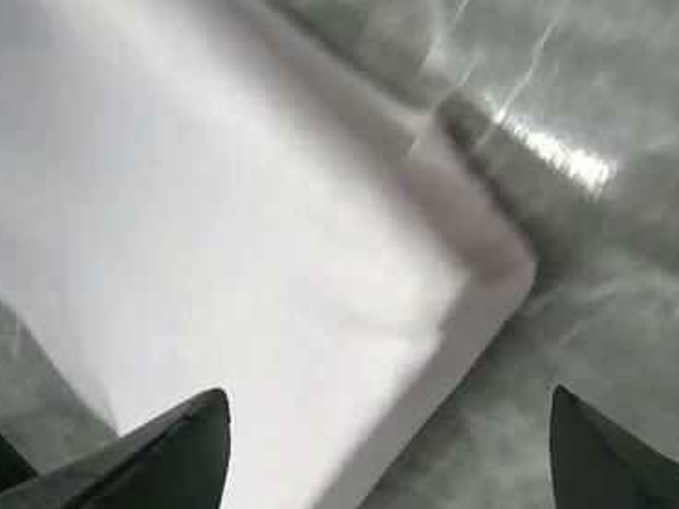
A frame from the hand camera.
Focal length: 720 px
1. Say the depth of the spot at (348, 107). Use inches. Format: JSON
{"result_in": 8.3}
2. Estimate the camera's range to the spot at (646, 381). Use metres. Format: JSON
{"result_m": 0.176}
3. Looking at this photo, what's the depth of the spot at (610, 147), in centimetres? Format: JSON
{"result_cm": 16.6}
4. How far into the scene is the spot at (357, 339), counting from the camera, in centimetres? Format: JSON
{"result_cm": 19.3}
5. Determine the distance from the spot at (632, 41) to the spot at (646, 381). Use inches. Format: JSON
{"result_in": 3.3}
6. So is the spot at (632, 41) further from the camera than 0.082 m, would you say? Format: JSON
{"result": true}
